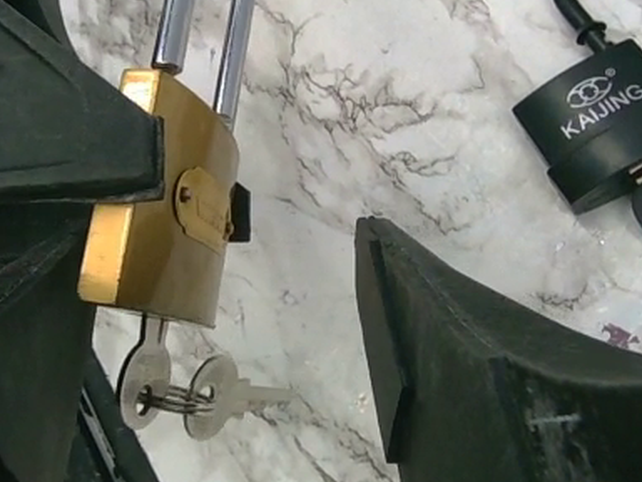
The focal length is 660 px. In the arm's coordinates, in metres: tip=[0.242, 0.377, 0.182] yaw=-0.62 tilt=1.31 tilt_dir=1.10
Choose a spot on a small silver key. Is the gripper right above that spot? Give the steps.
Small silver key: pixel (144, 379)
Spot straight below the gripper: (230, 236)
Gap right in the image ≈ -0.014 m
Gap up in the image ≈ -0.031 m
Image right, in the arm's axes = (cos(yaw), sin(yaw)) = (cos(-0.62), sin(-0.62)) = (0.814, -0.581)
Image up, in the arm's axes = (-sin(yaw), cos(yaw)) = (0.581, 0.814)
Move = gap right × image right + gap up × image up = -0.014 × (0.814, -0.581) + (-0.031) × (0.581, 0.814) = (-0.029, -0.017) m
Target = tip + move = (0.242, 0.377) + (-0.029, -0.017) = (0.213, 0.360) m
Distance to move = √((-0.029)² + (-0.017)²) = 0.034 m
Lined up (within 0.02 m)? 0.034 ≥ 0.02, so no
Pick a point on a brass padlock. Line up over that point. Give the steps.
Brass padlock: pixel (156, 253)
Spot straight below the gripper: (230, 236)
Gap right in the image ≈ 0.003 m
Gap up in the image ≈ -0.010 m
Image right, in the arm's axes = (cos(yaw), sin(yaw)) = (cos(-0.62), sin(-0.62)) = (0.814, -0.581)
Image up, in the arm's axes = (-sin(yaw), cos(yaw)) = (0.581, 0.814)
Move = gap right × image right + gap up × image up = 0.003 × (0.814, -0.581) + (-0.010) × (0.581, 0.814) = (-0.003, -0.010) m
Target = tip + move = (0.242, 0.377) + (-0.003, -0.010) = (0.239, 0.367) m
Distance to move = √((-0.003)² + (-0.010)²) = 0.010 m
Lined up already (within 0.02 m)? 0.010 < 0.02, so yes
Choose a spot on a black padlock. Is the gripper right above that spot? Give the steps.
Black padlock: pixel (609, 124)
Spot straight below the gripper: (230, 236)
Gap right in the image ≈ 0.080 m
Gap up in the image ≈ 0.061 m
Image right, in the arm's axes = (cos(yaw), sin(yaw)) = (cos(-0.62), sin(-0.62)) = (0.814, -0.581)
Image up, in the arm's axes = (-sin(yaw), cos(yaw)) = (0.581, 0.814)
Move = gap right × image right + gap up × image up = 0.080 × (0.814, -0.581) + 0.061 × (0.581, 0.814) = (0.101, 0.003) m
Target = tip + move = (0.242, 0.377) + (0.101, 0.003) = (0.343, 0.380) m
Distance to move = √(0.101² + 0.003²) = 0.101 m
Lined up (within 0.02 m)? 0.101 ≥ 0.02, so no
